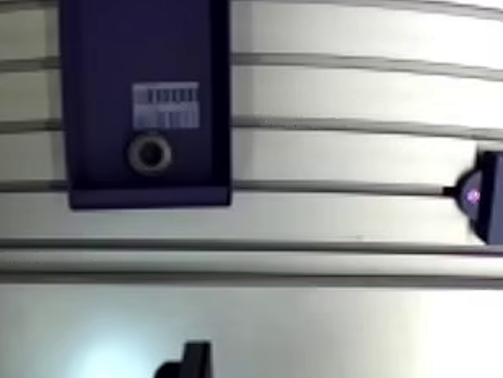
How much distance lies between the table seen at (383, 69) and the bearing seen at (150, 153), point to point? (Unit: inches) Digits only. 7.6
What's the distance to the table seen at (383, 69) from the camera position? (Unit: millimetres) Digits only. 460
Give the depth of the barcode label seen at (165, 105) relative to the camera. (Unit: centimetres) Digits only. 45.8
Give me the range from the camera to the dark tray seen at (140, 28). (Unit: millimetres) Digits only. 436
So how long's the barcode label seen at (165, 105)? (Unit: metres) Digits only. 0.051
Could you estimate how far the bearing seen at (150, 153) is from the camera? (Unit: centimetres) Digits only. 46.8
